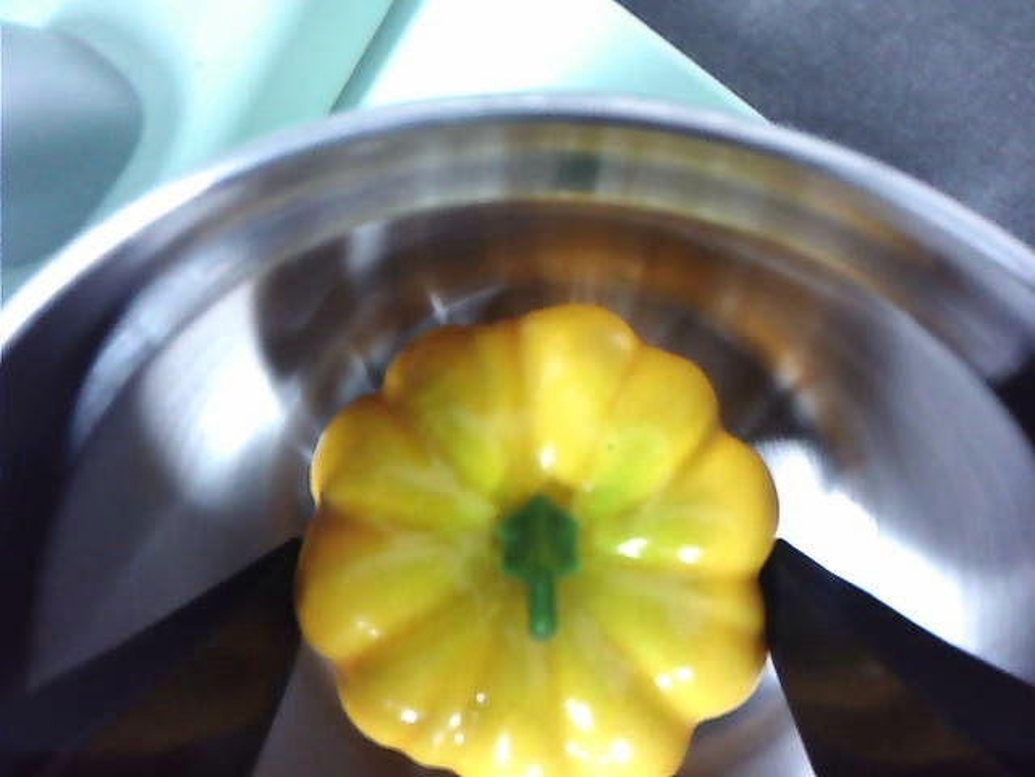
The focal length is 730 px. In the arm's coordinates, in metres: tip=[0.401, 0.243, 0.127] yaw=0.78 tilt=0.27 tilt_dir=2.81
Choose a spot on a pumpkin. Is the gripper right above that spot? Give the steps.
Pumpkin: pixel (542, 534)
Spot straight below the gripper: (536, 561)
Offset right in the picture ≈ 0.003 m
Offset up in the picture ≈ 0.011 m
Picture right, in the arm's axes = (cos(yaw), sin(yaw)) = (cos(0.78), sin(0.78)) = (0.711, 0.703)
Picture up, in the arm's axes = (-sin(yaw), cos(yaw)) = (-0.703, 0.711)
Move = offset right × picture right + offset up × picture up = 0.003 × (0.711, 0.703) + 0.011 × (-0.703, 0.711) = (-0.006, 0.010) m
Target = tip + move = (0.401, 0.243) + (-0.006, 0.010) = (0.395, 0.253) m
Length of the move = √((-0.006)² + 0.010²) = 0.012 m
Lined up (within 0.02 m)? 0.012 < 0.02, so yes
